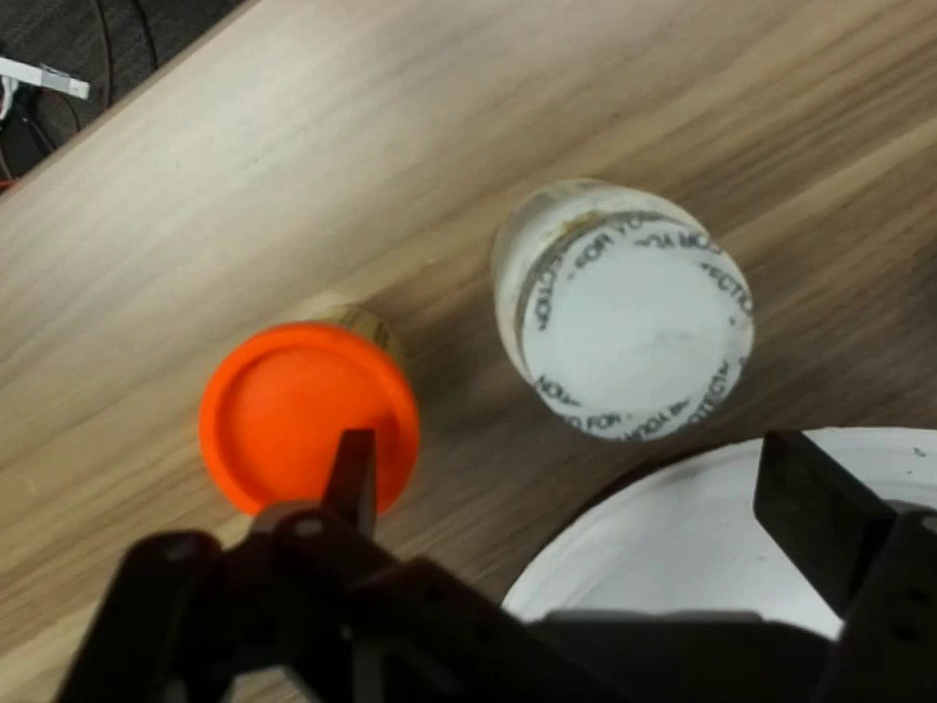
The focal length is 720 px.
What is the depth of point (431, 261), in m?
0.206
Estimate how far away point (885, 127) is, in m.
0.189
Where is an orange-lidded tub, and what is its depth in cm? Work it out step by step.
Location: (286, 401)
Edges: (200, 421), (418, 414)
Size in pixels = √((418 - 200)² + (421 - 414)²) = 218 px
Actual size ≈ 5.0 cm
Depth = focal length · actual size / size in pixels = 720 · 5.0 / 218 = 16.5 cm
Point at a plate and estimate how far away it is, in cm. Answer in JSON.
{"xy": [666, 556], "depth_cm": 22.4}
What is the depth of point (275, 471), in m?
0.170
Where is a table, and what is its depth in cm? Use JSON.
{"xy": [276, 193], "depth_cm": 20.3}
